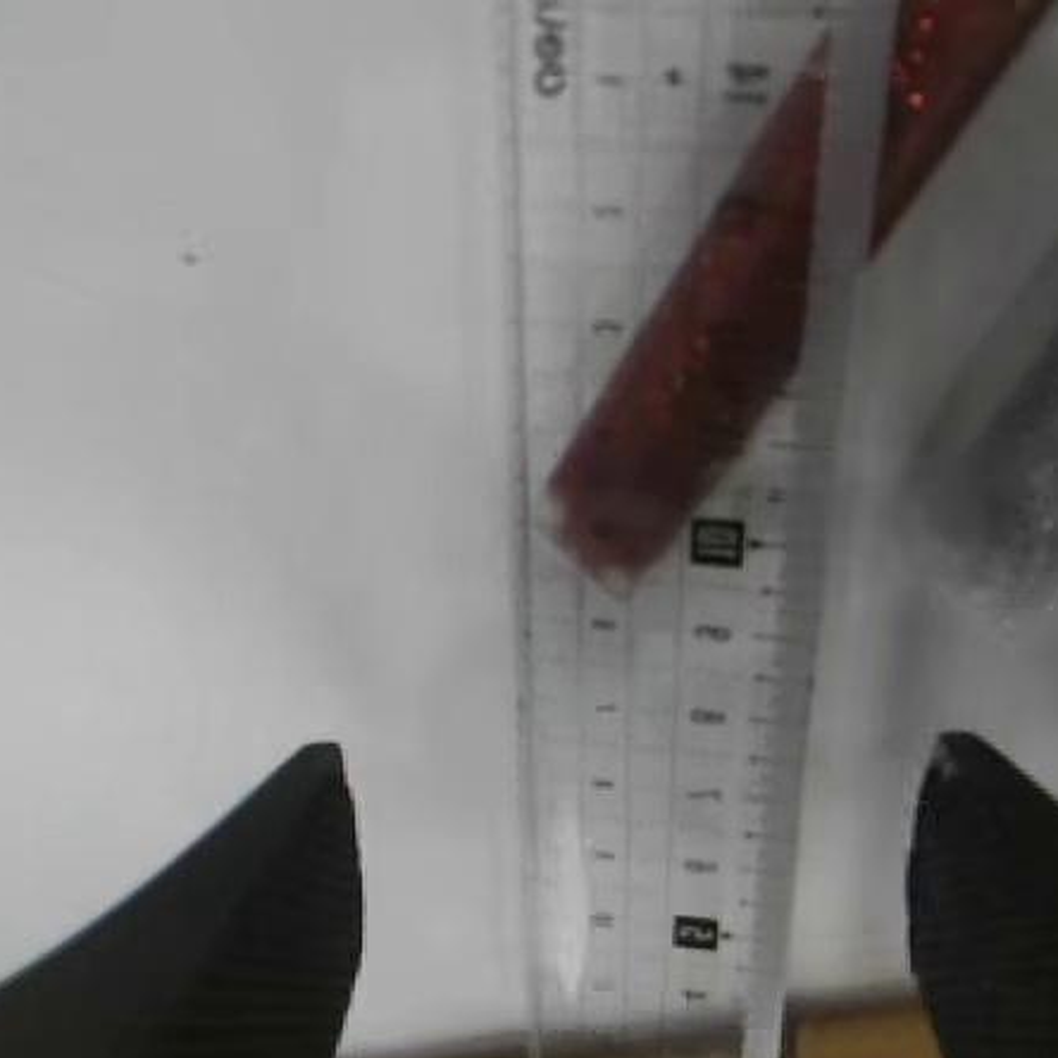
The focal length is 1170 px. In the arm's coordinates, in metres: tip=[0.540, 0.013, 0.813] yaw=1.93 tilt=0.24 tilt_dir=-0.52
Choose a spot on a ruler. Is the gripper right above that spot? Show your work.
Ruler: pixel (663, 666)
Spot straight below the gripper: (629, 765)
Error right in the picture ≈ 0.003 m
Error up in the picture ≈ 0.012 m
Picture right, in the arm's axes = (cos(yaw), sin(yaw)) = (cos(1.93), sin(1.93)) = (-0.352, 0.936)
Picture up, in the arm's axes = (-sin(yaw), cos(yaw)) = (-0.936, -0.352)
Move = error right × picture right + error up × picture up = 0.003 × (-0.352, 0.936) + 0.012 × (-0.936, -0.352) = (-0.012, -0.001) m
New position = tip + move = (0.540, 0.013) + (-0.012, -0.001) = (0.528, 0.012) m
Distance to move = √((-0.012)² + (-0.001)²) = 0.012 m
Lined up (within 0.02 m)? 0.012 < 0.02, so yes
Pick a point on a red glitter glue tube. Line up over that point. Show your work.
Red glitter glue tube: pixel (711, 358)
Spot straight below the gripper: (629, 765)
Error right in the picture ≈ 0.006 m
Error up in the picture ≈ 0.044 m
Picture right, in the arm's axes = (cos(yaw), sin(yaw)) = (cos(1.93), sin(1.93)) = (-0.352, 0.936)
Picture up, in the arm's axes = (-sin(yaw), cos(yaw)) = (-0.936, -0.352)
Move = error right × picture right + error up × picture up = 0.006 × (-0.352, 0.936) + 0.044 × (-0.936, -0.352) = (-0.043, -0.010) m
New position = tip + move = (0.540, 0.013) + (-0.043, -0.010) = (0.497, 0.003) m
Distance to move = √((-0.043)² + (-0.010)²) = 0.044 m
Lined up already (within 0.02 m)? 0.044 ≥ 0.02, so no
